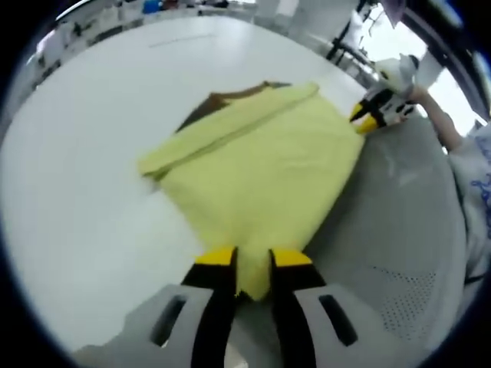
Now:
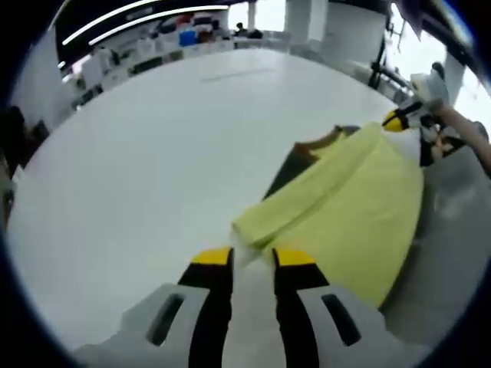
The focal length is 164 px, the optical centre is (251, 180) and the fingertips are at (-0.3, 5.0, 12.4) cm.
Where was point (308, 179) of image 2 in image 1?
[211, 122]
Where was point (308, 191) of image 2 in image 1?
[209, 131]
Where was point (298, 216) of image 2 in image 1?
[196, 152]
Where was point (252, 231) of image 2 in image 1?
[150, 164]
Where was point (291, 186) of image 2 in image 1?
[192, 127]
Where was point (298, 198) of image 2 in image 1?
[197, 137]
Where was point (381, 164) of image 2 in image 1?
[307, 116]
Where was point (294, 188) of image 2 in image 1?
[195, 129]
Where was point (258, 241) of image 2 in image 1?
[155, 172]
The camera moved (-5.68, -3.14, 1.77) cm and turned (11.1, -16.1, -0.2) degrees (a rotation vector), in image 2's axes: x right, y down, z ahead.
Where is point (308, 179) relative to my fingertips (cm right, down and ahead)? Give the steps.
Match in image 1: (211, 122)
Lens distortion: too large to triangulate
Estimated depth ~ 17.6 cm
Right of the camera ~ 6.4 cm
Down from the camera ~ 0.0 cm
From the fingertips = (right, down, depth) - fingertips = (6.4, 0.0, 17.6) - (-0.3, 5.0, 12.4) = (6.7, -5.0, 5.2) cm
Between the fingers? no
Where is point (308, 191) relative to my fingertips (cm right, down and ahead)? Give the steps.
Match in image 1: (209, 131)
Lens distortion: too large to triangulate
Estimated depth ~ 16.9 cm
Right of the camera ~ 6.2 cm
Down from the camera ~ 1.2 cm
From the fingertips = (right, down, depth) - fingertips = (6.2, 1.2, 16.9) - (-0.3, 5.0, 12.4) = (6.5, -3.8, 4.5) cm
Between the fingers? no
